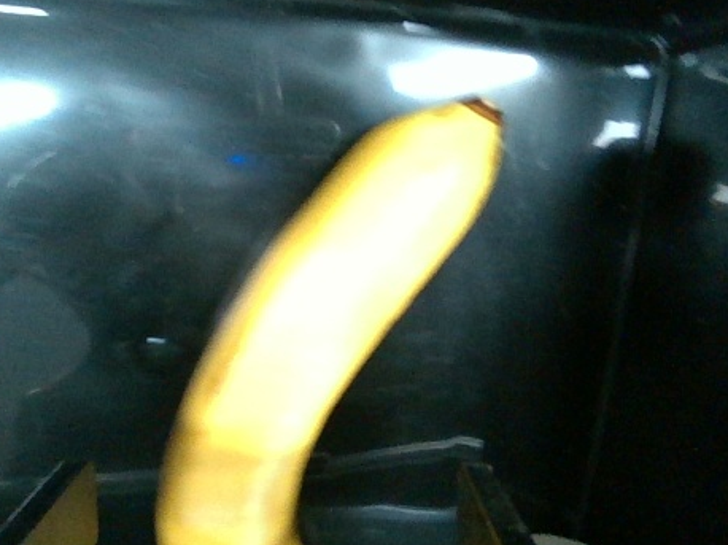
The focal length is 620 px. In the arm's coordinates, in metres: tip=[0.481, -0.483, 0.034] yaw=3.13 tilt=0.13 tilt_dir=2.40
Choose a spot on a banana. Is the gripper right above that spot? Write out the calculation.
Banana: pixel (326, 337)
Spot straight below the gripper: (276, 493)
Error right in the image ≈ 0.014 m
Error up in the image ≈ 0.044 m
Image right, in the arm's axes = (cos(yaw), sin(yaw)) = (cos(3.13), sin(3.13)) = (-1.000, 0.012)
Image up, in the arm's axes = (-sin(yaw), cos(yaw)) = (-0.012, -1.000)
Move = error right × image right + error up × image up = 0.014 × (-1.000, 0.012) + 0.044 × (-0.012, -1.000) = (-0.015, -0.044) m
Goal = tip + move = (0.481, -0.483) + (-0.015, -0.044) = (0.466, -0.527) m
Length of the move = √((-0.015)² + (-0.044)²) = 0.046 m
Lined up (within 0.02 m)? 0.046 ≥ 0.02, so no
